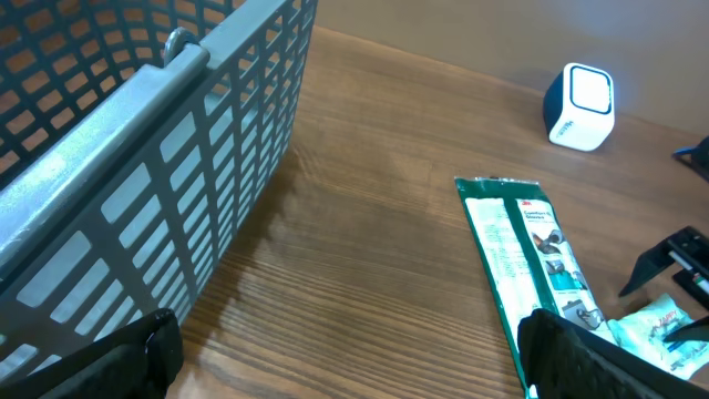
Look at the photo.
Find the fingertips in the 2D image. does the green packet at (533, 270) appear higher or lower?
higher
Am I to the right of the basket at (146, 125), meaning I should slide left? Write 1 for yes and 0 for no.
1
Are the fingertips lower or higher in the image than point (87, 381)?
higher
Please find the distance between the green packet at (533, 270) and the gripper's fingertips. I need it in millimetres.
about 403 mm
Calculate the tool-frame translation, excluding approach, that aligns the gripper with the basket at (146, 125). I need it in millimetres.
left 77 mm; up 39 mm
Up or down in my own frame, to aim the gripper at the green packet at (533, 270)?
down
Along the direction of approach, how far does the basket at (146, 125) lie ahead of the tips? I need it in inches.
about 2.4 in
